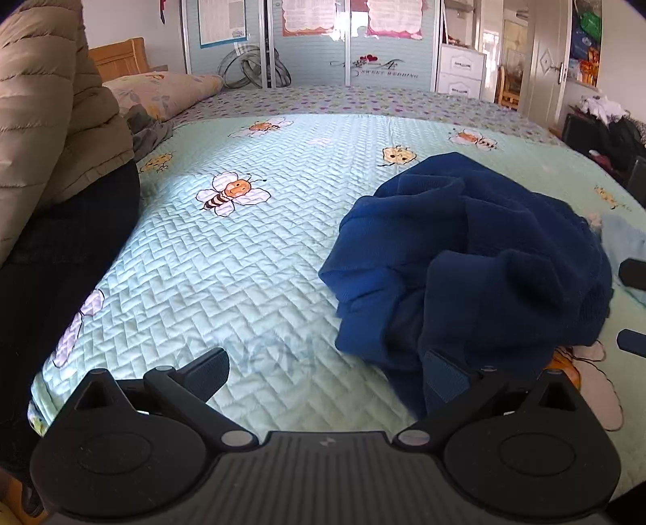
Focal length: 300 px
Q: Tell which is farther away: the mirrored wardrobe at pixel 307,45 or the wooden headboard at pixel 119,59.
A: mirrored wardrobe
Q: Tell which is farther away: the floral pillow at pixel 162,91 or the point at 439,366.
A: floral pillow at pixel 162,91
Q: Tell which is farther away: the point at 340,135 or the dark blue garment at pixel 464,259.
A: point at 340,135
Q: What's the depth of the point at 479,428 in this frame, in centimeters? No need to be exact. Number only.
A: 6
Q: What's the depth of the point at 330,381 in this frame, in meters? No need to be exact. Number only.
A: 0.22
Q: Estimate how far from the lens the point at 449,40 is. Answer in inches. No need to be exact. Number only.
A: 67
